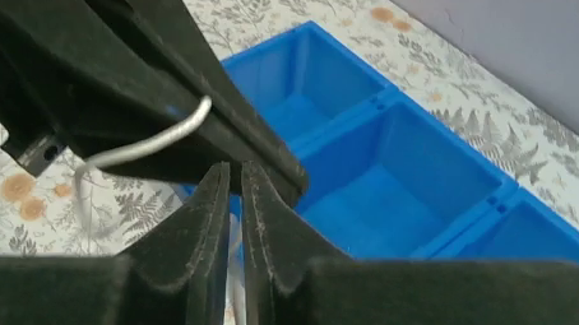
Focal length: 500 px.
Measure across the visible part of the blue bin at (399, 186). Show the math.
Physical span ≈ 15.0 cm
Opposite edges: (325, 133), (453, 236)
Span in pixels = sqrt((453 - 325)^2 + (236 - 133)^2) = 164 px
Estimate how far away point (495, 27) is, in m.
0.70
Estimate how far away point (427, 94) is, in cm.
70.4
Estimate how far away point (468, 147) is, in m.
0.50
